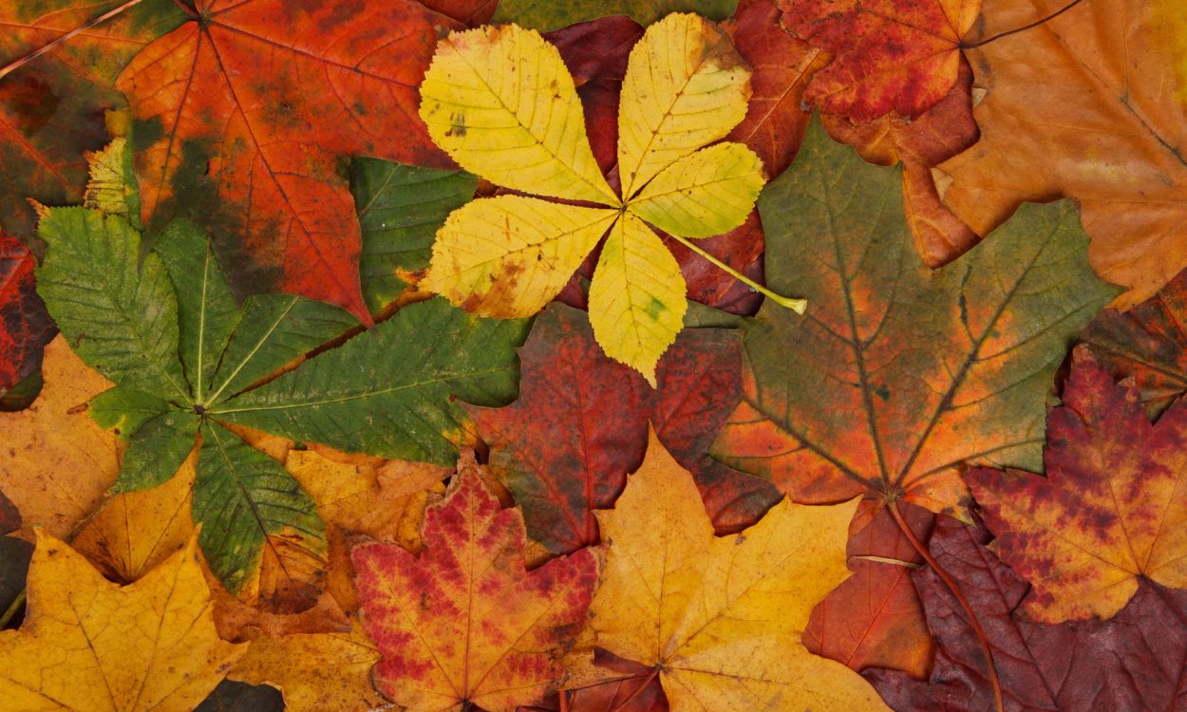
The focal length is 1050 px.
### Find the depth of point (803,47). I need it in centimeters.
33.3 centimeters.

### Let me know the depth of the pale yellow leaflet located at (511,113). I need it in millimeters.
It's roughly 312 millimeters from the lens.

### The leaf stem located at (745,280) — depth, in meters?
Around 0.326 meters.

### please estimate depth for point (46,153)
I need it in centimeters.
It's 31.5 centimeters away.

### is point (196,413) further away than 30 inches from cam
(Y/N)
N.

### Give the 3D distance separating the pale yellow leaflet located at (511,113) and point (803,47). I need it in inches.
approx 3.8 inches

